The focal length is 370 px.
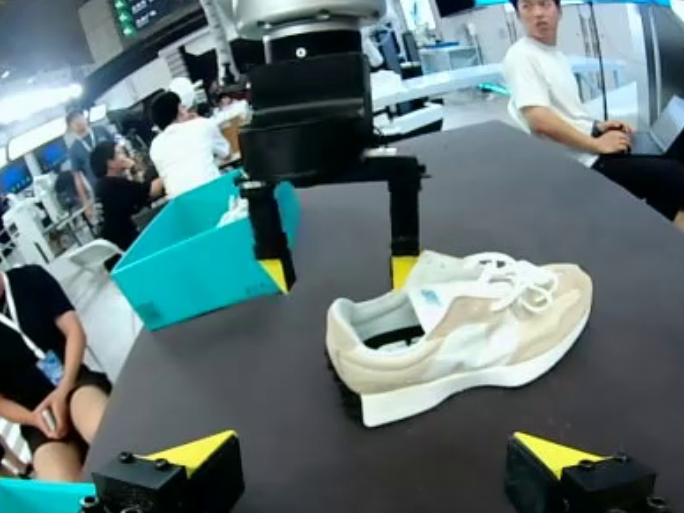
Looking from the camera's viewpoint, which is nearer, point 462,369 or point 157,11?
point 462,369

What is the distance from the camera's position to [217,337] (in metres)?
0.554

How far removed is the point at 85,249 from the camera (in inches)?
69.15

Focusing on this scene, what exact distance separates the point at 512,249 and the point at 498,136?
1.916 ft

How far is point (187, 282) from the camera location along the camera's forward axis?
0.590 metres

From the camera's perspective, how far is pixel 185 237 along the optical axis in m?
0.887

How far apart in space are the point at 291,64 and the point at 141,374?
0.545 m

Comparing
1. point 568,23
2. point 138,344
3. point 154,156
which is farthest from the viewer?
point 568,23

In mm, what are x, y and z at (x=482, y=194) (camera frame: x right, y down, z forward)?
(265, -123, 674)

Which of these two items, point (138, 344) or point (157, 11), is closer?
point (138, 344)

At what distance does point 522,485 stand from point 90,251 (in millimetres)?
2253

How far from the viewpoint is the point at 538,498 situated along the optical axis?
0.070 metres

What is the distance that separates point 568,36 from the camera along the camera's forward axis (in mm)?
2970

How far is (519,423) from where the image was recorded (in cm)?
28.5

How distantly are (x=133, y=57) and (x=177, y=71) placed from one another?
3.276ft

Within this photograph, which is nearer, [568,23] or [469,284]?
[469,284]

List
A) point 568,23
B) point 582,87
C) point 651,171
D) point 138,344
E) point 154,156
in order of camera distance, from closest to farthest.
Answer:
point 138,344 → point 651,171 → point 154,156 → point 582,87 → point 568,23

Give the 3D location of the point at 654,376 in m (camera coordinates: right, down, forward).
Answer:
(0.309, 0.110, 0.258)

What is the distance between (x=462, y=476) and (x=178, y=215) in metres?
0.856

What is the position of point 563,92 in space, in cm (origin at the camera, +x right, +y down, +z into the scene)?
(75.9, -60.9, 106.4)

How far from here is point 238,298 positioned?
0.613 metres

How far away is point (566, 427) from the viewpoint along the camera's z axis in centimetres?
26.3

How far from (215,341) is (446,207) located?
468 millimetres
